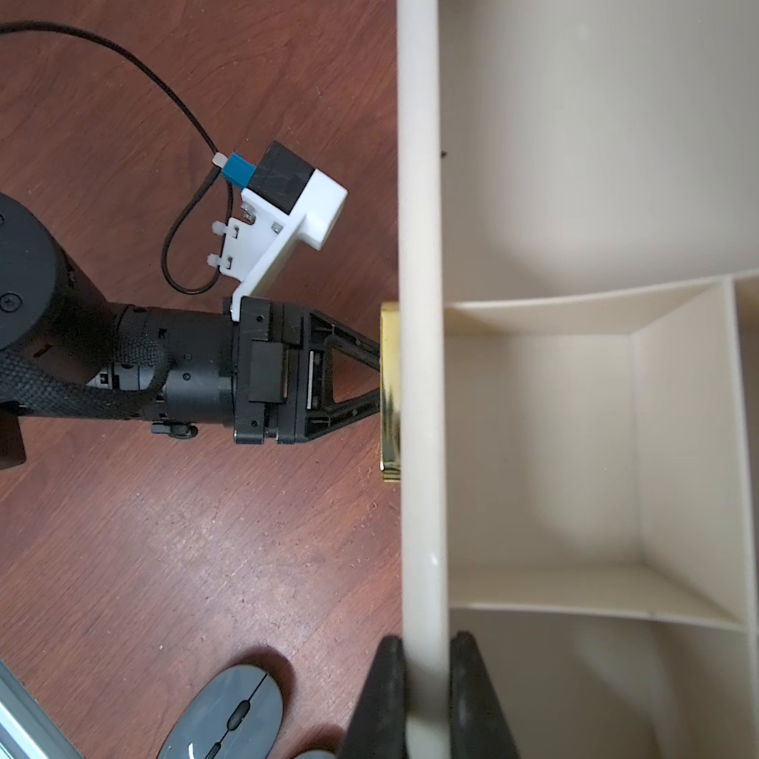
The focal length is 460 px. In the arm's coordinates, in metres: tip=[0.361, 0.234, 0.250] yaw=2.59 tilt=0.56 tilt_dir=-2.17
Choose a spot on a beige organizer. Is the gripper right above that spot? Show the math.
Beige organizer: pixel (634, 385)
Going straight down, the gripper lands at: (441, 667)
Error right in the picture ≈ 0.056 m
Error up in the picture ≈ 0.059 m
Picture right, in the arm's axes = (cos(yaw), sin(yaw)) = (cos(2.59), sin(2.59)) = (-0.852, 0.524)
Picture up, in the arm's axes = (-sin(yaw), cos(yaw)) = (-0.524, -0.852)
Move = error right × picture right + error up × picture up = 0.056 × (-0.852, 0.524) + 0.059 × (-0.524, -0.852) = (-0.079, -0.021) m
Goal = tip + move = (0.361, 0.234) + (-0.079, -0.021) = (0.282, 0.213) m
Length of the move = √((-0.079)² + (-0.021)²) = 0.082 m
Lined up (within 0.02 m)? 0.082 ≥ 0.02, so no
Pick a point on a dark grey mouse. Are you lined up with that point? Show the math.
Dark grey mouse: pixel (224, 732)
Going straight down, the gripper lands at: (441, 667)
Error right in the picture ≈ -0.138 m
Error up in the picture ≈ -0.133 m
Picture right, in the arm's axes = (cos(yaw), sin(yaw)) = (cos(2.59), sin(2.59)) = (-0.852, 0.524)
Picture up, in the arm's axes = (-sin(yaw), cos(yaw)) = (-0.524, -0.852)
Move = error right × picture right + error up × picture up = -0.138 × (-0.852, 0.524) + (-0.133) × (-0.524, -0.852) = (0.187, 0.041) m
Goal = tip + move = (0.361, 0.234) + (0.187, 0.041) = (0.548, 0.275) m
Length of the move = √(0.187² + 0.041²) = 0.191 m
Lined up (within 0.02 m)? 0.191 ≥ 0.02, so no
